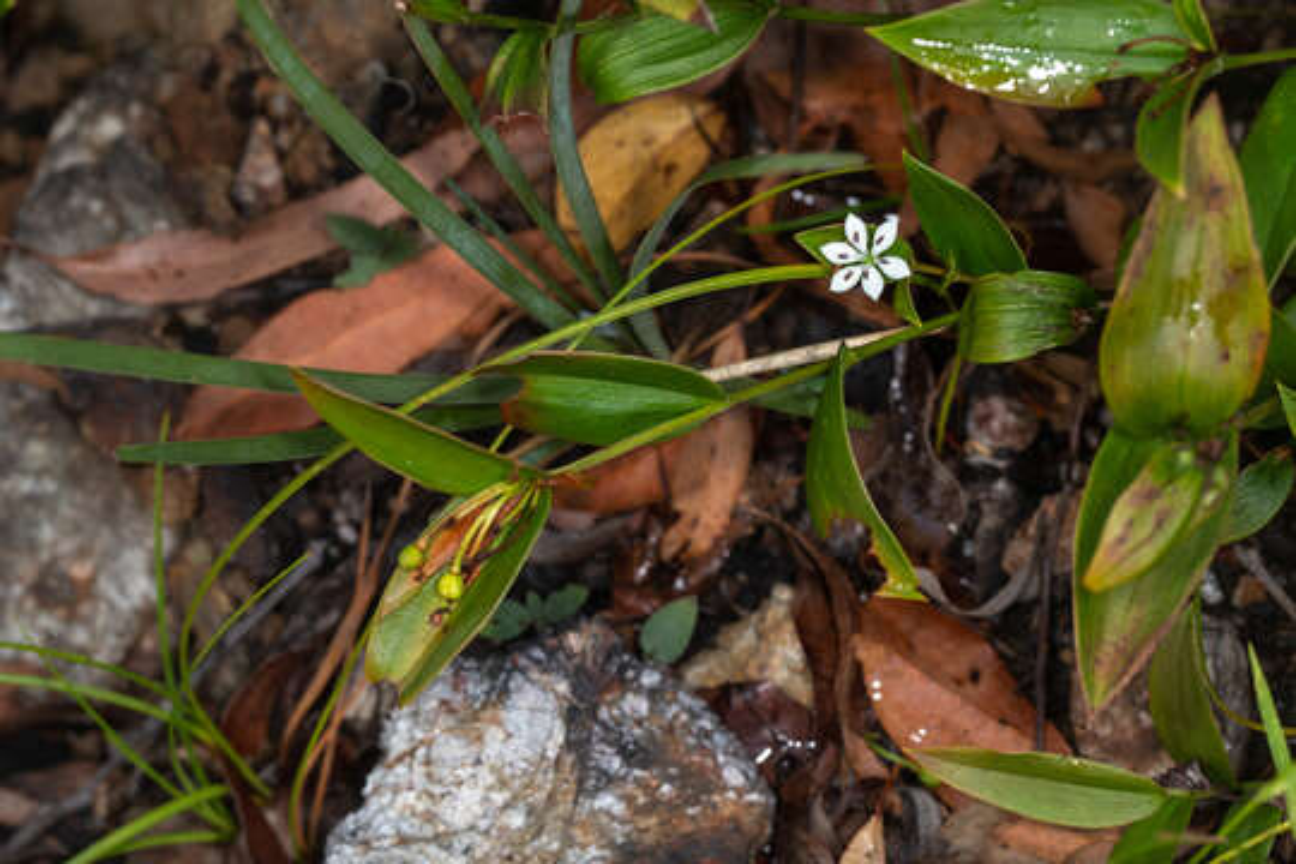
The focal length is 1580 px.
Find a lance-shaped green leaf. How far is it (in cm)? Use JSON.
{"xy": [1189, 301], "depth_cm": 23.6}
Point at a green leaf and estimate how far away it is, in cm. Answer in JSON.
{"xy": [291, 440], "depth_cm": 30.3}
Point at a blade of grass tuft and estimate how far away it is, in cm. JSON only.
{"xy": [495, 147], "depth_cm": 30.4}
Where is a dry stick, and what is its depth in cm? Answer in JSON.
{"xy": [795, 356], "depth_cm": 29.3}
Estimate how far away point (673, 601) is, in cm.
32.6
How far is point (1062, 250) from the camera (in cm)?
33.1
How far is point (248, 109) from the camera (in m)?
0.377
